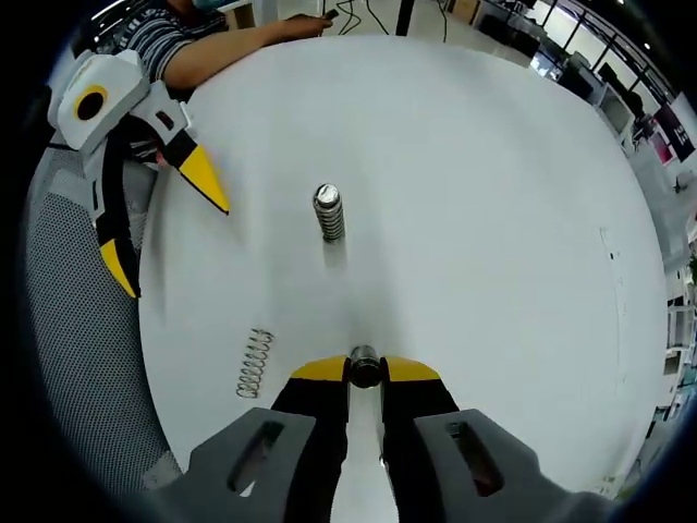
Query: How distant is the spring-wrapped pin at column 328, row 214 from the loose spring at column 254, row 364? No need to be exact. Reply in plain English.
Result: Taking depth into account, the loose spring at column 254, row 364 and the spring-wrapped pin at column 328, row 214 are 116 mm apart.
Query: For this image, determine the depth of the spring-wrapped pin at column 328, row 214. No need to be exact. Reply in plain English.
Result: The spring-wrapped pin at column 328, row 214 has a depth from the camera of 125 mm.
Query: How far does the upright pin at column 364, row 364 lie from the point of view of this shot? No need to be exact. Reply in plain English.
Result: The estimated depth of the upright pin at column 364, row 364 from the camera is 108 mm.
Query: Not the pixel distance, the real one: how far is the upright pin at column 364, row 364 from point column 521, row 163? No need to be exact. Reply in plain English.
Result: Measured in 3D, the distance from the upright pin at column 364, row 364 to point column 521, row 163 is 266 mm.
Query: camera to the loose spring at column 254, row 364 distance pls
No need to be exact. Reply in plain English.
Result: The loose spring at column 254, row 364 appears at a camera distance of 141 mm.
Query: How far would I have to move to get from point column 239, row 240 to point column 398, row 213 in a straight line? No need to be exact. Reply in plain English.
Result: The distance of point column 239, row 240 from point column 398, row 213 is about 127 mm.
Query: Quick one: point column 521, row 163 or point column 210, row 377, which is farther out from the camera? Reply in plain English.
Result: Seen from the camera, of point column 210, row 377 and point column 521, row 163 the further one is point column 521, row 163.
Query: How far away does point column 398, row 213 sit from the point where this was shot? No need to be exact. Reply in plain English.
Result: Seen from the camera, point column 398, row 213 lies at a depth of 176 mm.
